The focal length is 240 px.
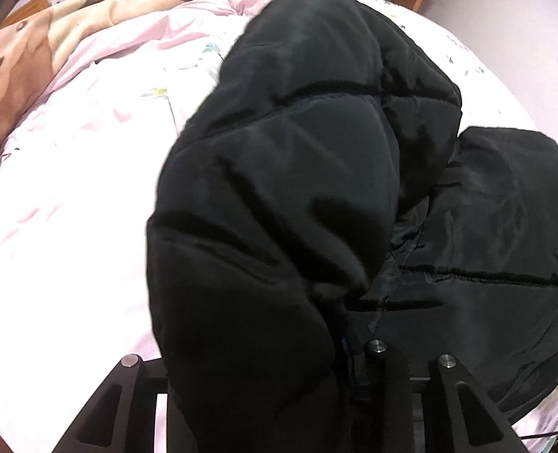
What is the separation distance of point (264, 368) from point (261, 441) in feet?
0.07

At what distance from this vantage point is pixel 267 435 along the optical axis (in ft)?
0.15

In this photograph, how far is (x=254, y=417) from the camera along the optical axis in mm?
48

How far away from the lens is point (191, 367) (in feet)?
0.18

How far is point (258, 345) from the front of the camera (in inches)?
2.28

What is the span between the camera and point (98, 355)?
0.431 ft

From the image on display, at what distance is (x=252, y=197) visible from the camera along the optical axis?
0.07m

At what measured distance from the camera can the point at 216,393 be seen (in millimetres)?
51

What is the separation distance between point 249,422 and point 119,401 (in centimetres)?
4.0

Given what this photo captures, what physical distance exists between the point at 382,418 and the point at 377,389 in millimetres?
14

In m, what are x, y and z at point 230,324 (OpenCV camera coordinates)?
(-0.013, 0.025, 0.058)

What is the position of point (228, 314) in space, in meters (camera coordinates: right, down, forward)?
(-0.013, 0.023, 0.059)

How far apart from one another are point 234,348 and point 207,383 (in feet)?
0.04

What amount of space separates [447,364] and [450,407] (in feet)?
0.07

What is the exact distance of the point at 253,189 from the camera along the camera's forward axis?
0.230ft

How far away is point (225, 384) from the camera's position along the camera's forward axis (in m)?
0.05

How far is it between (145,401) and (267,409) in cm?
3.9

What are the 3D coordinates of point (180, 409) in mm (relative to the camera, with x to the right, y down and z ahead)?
(-27, 49, 47)
